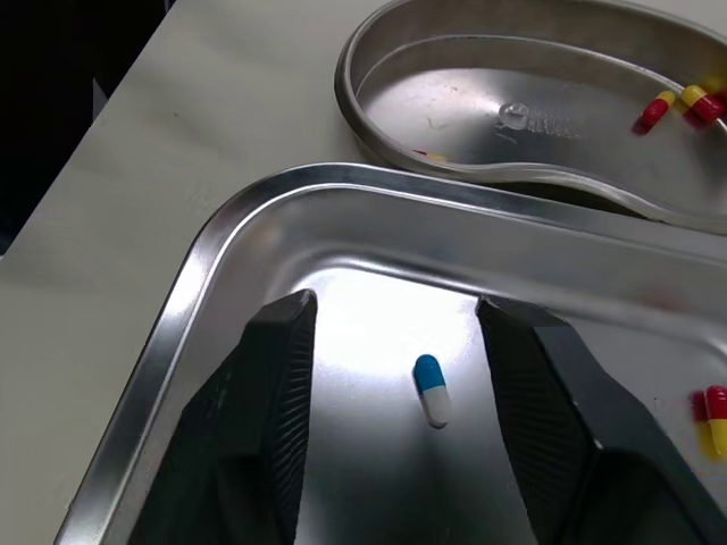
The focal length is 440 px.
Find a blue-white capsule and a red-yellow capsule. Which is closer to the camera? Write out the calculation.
Blue-white capsule: pixel (427, 371), depth ~ 13.5 cm
Red-yellow capsule: pixel (700, 102), depth ~ 19.7 cm
Compare the depths: 13.5 < 19.7
Answer: blue-white capsule
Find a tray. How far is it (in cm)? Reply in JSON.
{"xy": [398, 277], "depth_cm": 15.2}
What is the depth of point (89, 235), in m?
0.166
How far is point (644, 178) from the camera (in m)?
0.191
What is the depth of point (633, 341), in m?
0.148
